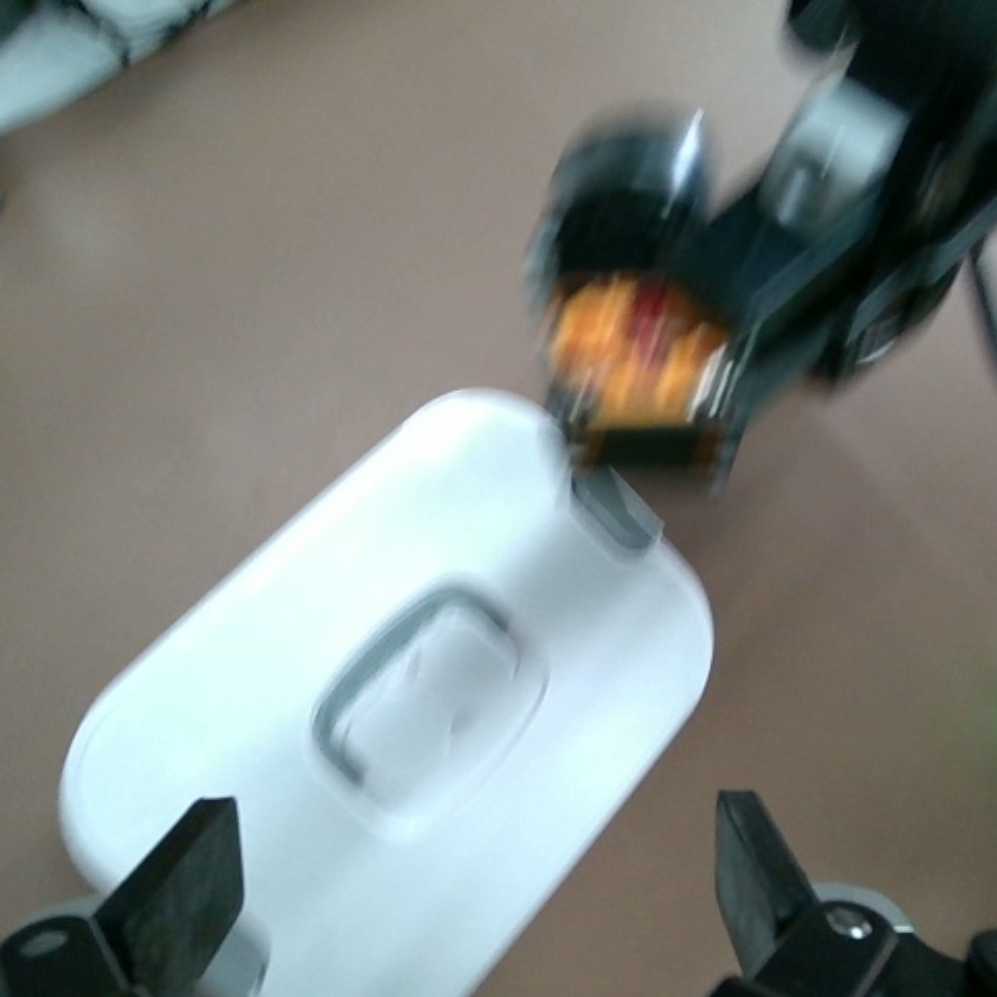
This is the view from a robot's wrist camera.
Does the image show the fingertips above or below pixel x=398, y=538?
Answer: below
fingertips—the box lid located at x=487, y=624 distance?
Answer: about 29.3 cm
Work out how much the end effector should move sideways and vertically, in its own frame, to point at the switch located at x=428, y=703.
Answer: 4.8 cm to the left; 6.8 cm down
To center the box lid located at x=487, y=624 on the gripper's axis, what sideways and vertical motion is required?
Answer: 1.7 cm to the left; 2.9 cm down
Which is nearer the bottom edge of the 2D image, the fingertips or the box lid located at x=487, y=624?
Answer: the fingertips
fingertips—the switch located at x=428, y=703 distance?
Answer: about 28.2 cm
